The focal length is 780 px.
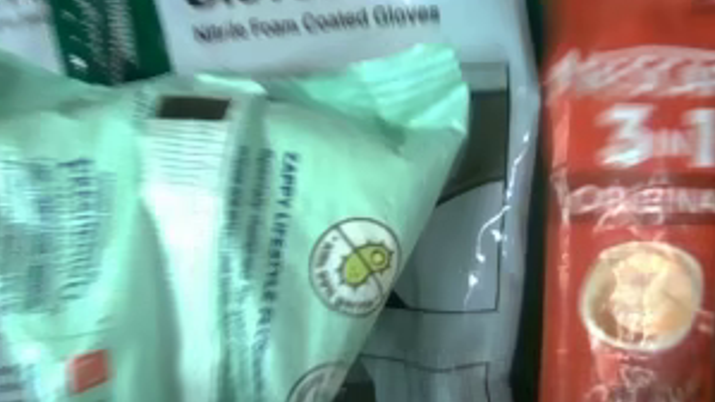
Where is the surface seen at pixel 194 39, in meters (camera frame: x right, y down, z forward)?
(-0.026, -0.026, 0.127)

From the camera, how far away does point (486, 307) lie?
4.83 inches

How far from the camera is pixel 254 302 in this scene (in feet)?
0.327

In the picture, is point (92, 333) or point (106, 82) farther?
point (106, 82)

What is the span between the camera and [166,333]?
101 millimetres

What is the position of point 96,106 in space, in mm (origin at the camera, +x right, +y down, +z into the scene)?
(-37, -13, 109)

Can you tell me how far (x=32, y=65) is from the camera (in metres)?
0.124

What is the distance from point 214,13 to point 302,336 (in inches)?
2.21

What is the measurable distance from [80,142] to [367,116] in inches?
1.56

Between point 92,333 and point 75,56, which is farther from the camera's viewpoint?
point 75,56

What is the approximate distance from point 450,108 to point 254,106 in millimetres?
28

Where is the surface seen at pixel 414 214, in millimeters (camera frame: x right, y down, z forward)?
(8, 2, 105)

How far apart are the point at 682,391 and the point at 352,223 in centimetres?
6.1

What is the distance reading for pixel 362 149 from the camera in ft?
0.345

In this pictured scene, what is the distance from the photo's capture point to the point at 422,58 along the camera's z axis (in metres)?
0.117

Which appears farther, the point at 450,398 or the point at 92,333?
the point at 450,398

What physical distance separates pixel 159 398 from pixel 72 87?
0.050 m

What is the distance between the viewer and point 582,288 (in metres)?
0.120

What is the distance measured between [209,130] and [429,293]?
1.74 inches

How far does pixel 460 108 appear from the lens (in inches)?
4.39

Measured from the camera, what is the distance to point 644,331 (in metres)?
0.119
